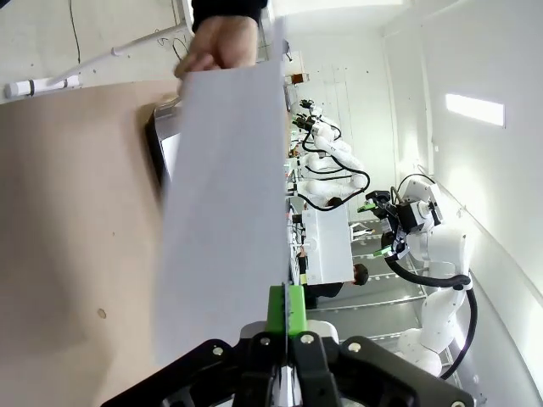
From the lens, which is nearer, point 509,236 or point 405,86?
point 509,236

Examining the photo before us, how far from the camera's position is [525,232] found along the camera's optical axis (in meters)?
1.845

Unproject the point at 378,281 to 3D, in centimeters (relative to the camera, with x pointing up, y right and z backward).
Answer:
(-125.2, 178.5, -466.7)

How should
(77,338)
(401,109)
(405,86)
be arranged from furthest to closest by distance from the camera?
(401,109)
(405,86)
(77,338)

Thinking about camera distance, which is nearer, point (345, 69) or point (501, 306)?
point (501, 306)

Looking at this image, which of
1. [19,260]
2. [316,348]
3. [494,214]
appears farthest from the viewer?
[494,214]

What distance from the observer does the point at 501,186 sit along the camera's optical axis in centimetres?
218.3

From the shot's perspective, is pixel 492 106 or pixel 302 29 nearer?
pixel 492 106

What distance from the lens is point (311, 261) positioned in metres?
2.450

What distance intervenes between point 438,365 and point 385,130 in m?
4.771

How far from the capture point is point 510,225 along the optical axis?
2079 millimetres

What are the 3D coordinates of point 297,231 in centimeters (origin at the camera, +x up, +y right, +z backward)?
(-22.9, 24.0, -259.5)

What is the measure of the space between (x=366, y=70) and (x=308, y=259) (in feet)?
12.078

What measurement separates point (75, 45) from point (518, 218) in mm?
3314

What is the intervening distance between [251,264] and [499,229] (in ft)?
9.855

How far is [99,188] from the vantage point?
321mm

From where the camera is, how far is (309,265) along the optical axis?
2455 mm

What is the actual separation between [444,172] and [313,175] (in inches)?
76.78

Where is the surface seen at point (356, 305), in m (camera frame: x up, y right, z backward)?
(-1.510, 1.314, -4.303)

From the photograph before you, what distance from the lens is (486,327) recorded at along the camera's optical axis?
2.460m

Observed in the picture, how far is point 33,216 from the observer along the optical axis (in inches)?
8.69

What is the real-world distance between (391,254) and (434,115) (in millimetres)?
3551

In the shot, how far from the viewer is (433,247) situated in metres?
0.681
